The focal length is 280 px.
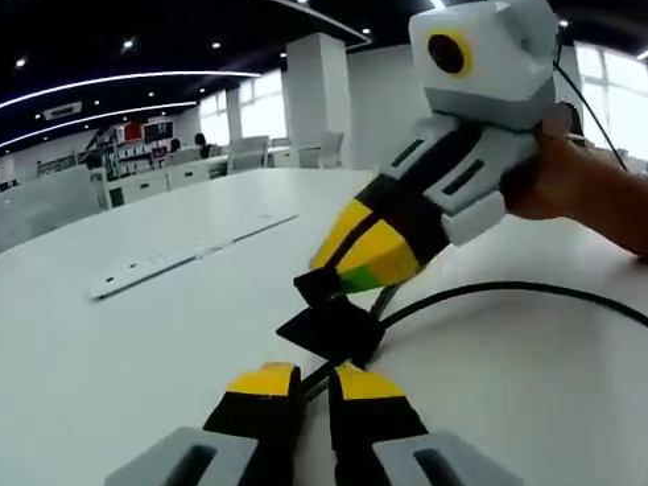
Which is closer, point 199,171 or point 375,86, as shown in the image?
point 199,171

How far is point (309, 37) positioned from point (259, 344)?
4.817 metres

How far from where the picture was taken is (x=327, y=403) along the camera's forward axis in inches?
4.61

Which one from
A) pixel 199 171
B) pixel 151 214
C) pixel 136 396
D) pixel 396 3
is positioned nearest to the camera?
pixel 136 396

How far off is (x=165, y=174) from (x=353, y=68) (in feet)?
14.980

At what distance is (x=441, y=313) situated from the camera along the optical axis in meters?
0.174

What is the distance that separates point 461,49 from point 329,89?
4.453m

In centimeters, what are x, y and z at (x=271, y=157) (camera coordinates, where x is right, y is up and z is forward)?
(-55.9, 90.8, 284.0)

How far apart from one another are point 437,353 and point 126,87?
6.741 m

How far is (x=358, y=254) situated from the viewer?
0.438 ft

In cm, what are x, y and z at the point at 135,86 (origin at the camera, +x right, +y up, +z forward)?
(-404.8, 337.2, 427.6)

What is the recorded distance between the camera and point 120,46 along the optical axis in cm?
246.5

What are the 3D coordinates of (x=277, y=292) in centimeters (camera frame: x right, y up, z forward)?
(-3.6, -3.9, 21.6)

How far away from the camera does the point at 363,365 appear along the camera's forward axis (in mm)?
137

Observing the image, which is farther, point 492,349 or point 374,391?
point 492,349

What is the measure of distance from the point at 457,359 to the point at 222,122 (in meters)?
6.549

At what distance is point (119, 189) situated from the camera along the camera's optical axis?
1.685 meters

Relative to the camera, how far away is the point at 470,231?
11.5 cm

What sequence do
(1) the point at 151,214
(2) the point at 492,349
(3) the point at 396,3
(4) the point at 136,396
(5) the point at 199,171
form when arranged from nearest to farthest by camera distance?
(4) the point at 136,396 < (2) the point at 492,349 < (1) the point at 151,214 < (5) the point at 199,171 < (3) the point at 396,3

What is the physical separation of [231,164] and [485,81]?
99.12 inches

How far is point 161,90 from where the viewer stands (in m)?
5.009

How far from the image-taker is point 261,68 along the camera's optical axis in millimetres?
5042

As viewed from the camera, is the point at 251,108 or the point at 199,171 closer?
the point at 199,171
